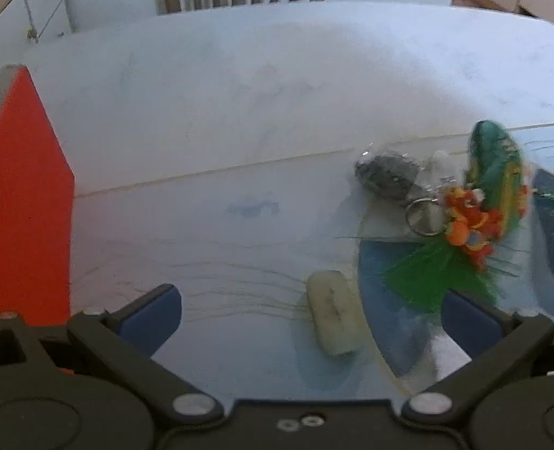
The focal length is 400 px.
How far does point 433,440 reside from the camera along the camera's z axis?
0.169 ft

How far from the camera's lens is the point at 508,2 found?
2.071 m

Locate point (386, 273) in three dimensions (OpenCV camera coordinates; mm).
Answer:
(67, 31, 242)

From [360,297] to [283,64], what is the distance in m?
0.260

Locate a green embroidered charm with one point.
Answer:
[495,173]

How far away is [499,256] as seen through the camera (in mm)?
246

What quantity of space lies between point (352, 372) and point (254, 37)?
37.1 cm

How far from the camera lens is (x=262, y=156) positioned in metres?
0.306

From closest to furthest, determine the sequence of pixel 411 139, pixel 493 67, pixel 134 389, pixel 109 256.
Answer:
pixel 134 389 → pixel 109 256 → pixel 411 139 → pixel 493 67

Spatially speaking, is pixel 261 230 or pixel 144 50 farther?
pixel 144 50

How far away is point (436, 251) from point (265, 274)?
0.109 meters

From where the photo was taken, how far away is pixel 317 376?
204 mm

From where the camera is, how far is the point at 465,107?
1.140 feet

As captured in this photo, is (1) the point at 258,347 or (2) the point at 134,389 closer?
(2) the point at 134,389

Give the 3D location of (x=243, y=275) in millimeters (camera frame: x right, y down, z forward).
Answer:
(-20, 30, 243)

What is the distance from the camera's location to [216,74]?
376 millimetres

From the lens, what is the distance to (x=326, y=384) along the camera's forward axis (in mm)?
201

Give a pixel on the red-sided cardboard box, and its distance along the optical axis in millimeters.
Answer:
(15, 205), 180 millimeters
